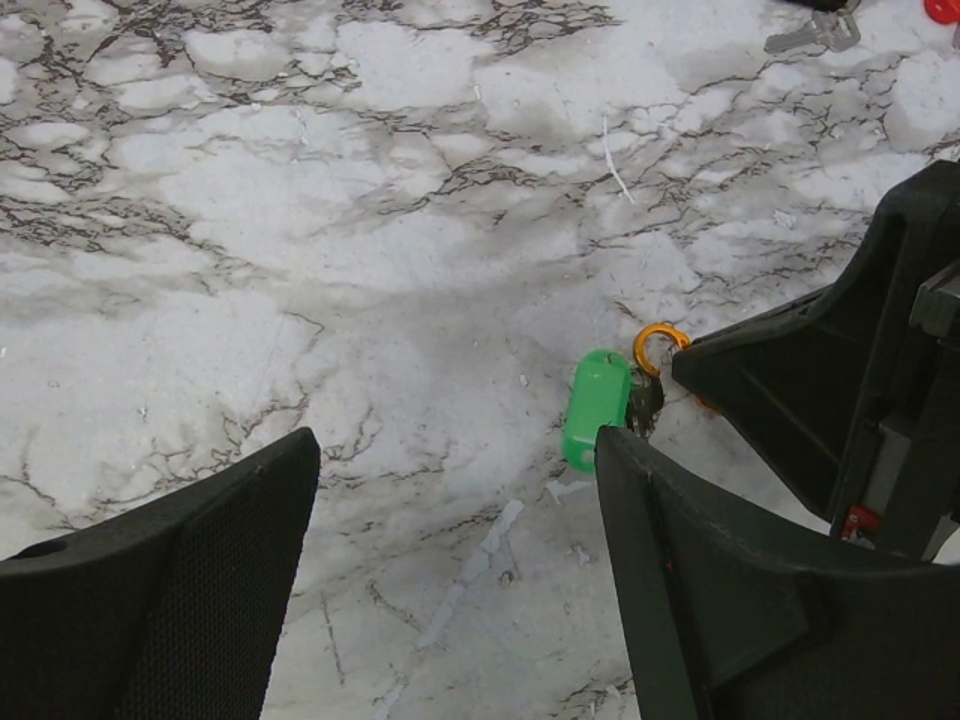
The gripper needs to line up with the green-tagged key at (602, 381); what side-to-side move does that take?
0.053 m to the right.
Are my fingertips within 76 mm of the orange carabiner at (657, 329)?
Nope.
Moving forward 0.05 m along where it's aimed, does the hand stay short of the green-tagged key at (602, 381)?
Yep.
